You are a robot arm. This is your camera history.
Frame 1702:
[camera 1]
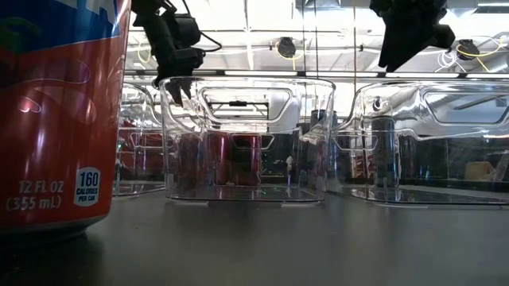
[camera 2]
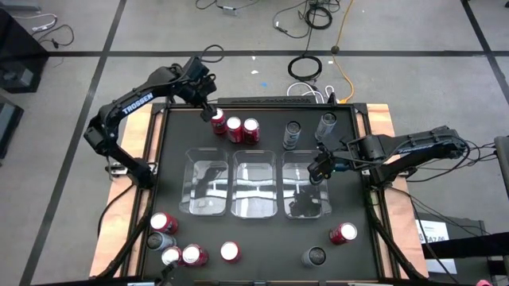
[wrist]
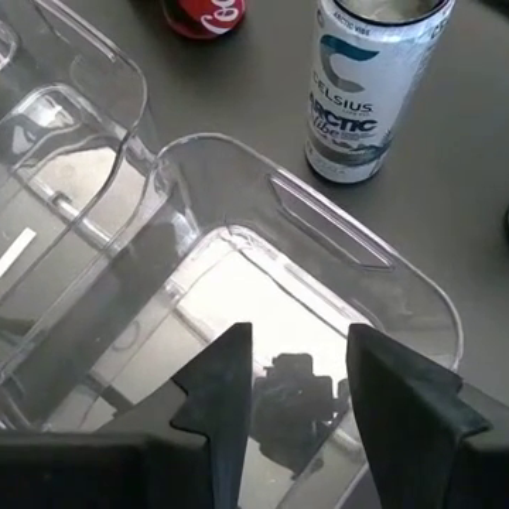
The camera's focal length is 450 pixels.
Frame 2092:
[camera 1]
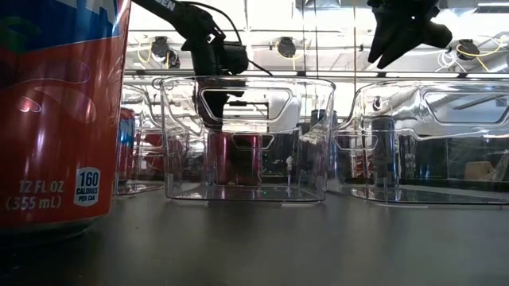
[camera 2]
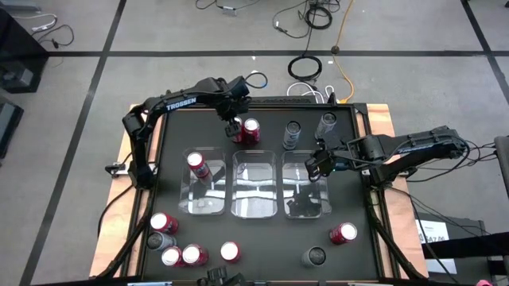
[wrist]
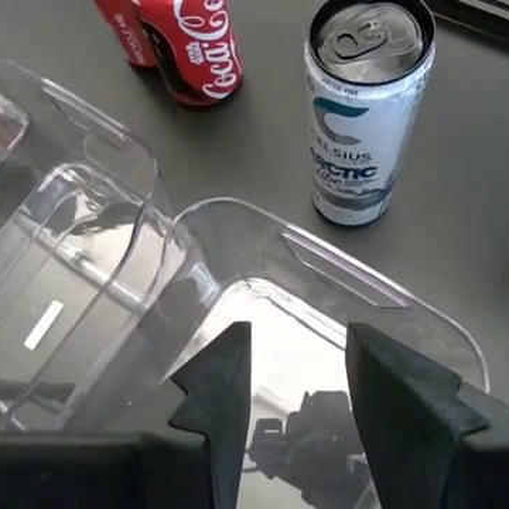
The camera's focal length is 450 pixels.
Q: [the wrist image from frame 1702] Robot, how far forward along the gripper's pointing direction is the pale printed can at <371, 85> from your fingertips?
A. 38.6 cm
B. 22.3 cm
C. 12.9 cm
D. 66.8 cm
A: C
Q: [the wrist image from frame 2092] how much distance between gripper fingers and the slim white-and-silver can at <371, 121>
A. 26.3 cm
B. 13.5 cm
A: B
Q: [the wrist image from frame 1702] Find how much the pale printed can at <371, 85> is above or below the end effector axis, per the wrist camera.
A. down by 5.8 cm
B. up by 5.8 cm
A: B
